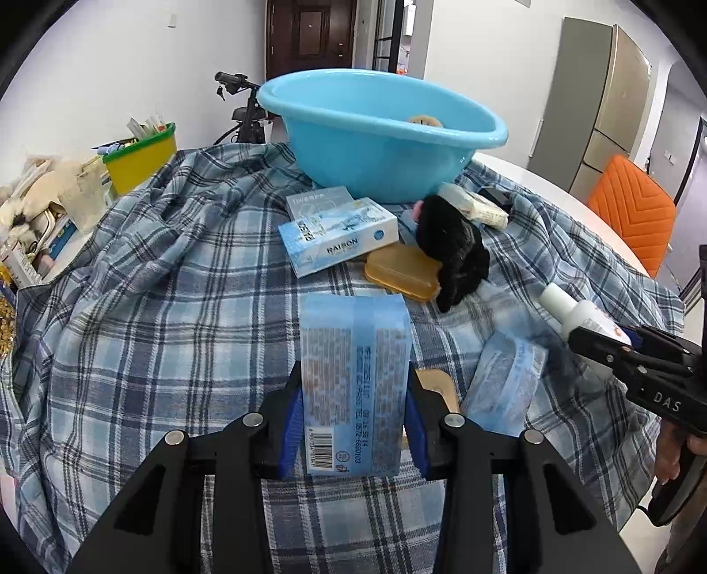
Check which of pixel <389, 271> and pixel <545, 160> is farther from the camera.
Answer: pixel <545, 160>
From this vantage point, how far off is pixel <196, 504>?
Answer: 5.0 cm
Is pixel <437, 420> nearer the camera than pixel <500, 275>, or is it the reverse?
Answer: pixel <437, 420>
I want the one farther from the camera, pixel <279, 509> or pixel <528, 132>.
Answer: pixel <528, 132>
